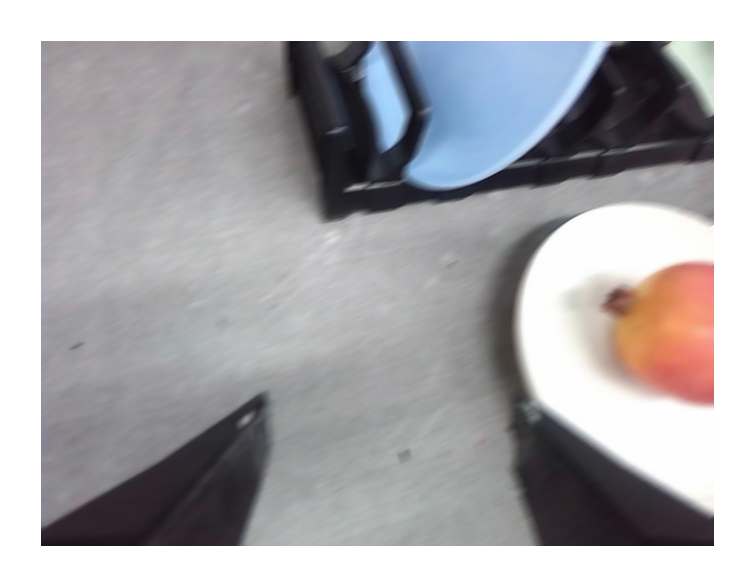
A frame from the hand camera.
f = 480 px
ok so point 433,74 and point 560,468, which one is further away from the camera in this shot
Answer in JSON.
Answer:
{"result": "point 433,74"}
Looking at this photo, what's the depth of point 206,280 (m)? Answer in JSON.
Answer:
{"result_m": 0.284}
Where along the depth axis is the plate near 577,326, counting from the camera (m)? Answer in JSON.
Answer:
{"result_m": 0.308}
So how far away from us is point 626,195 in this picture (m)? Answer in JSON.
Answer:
{"result_m": 0.369}
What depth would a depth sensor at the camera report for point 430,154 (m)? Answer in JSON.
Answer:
{"result_m": 0.311}
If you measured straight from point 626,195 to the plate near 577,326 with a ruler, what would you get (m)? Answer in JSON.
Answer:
{"result_m": 0.129}
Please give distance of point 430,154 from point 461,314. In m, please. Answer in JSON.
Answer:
{"result_m": 0.106}
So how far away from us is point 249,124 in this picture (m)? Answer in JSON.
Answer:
{"result_m": 0.337}
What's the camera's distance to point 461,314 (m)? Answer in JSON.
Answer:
{"result_m": 0.303}
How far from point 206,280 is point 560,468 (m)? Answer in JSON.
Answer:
{"result_m": 0.241}
